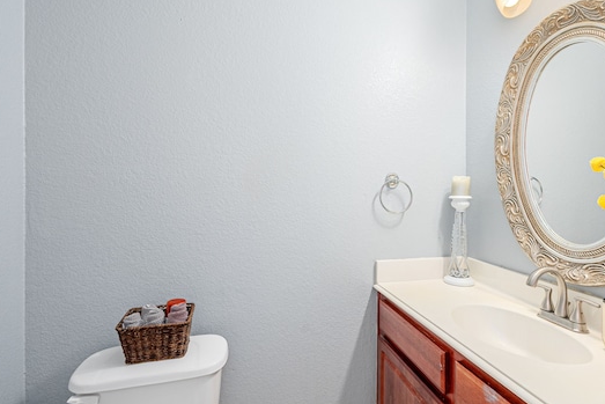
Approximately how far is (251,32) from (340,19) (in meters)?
0.41

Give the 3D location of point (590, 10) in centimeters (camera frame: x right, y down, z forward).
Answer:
(91, -60, 100)

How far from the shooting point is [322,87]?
1499 mm

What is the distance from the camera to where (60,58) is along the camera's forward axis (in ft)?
4.31

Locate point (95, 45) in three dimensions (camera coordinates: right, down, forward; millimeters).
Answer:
(-777, -591, 1332)

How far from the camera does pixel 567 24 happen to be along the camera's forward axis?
1.09m

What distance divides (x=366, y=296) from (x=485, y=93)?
109 cm

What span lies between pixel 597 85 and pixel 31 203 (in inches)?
78.1

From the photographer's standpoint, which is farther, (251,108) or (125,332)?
(251,108)

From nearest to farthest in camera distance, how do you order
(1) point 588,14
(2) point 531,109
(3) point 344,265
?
(1) point 588,14
(2) point 531,109
(3) point 344,265

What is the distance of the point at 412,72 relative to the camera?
1.57m

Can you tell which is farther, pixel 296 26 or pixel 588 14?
pixel 296 26

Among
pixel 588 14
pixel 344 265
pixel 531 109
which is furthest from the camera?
pixel 344 265

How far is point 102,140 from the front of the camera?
4.42 ft

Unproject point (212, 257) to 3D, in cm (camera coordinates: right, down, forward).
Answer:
(-37, 23, 143)

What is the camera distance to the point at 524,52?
4.11 feet

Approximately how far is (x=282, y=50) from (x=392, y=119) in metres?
0.58

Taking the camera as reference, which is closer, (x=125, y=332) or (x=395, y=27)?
(x=125, y=332)

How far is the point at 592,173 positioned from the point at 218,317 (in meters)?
1.46

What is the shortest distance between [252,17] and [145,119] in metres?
0.61

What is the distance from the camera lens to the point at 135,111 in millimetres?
1367

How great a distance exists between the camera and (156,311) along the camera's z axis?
4.02 feet

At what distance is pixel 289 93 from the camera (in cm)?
147
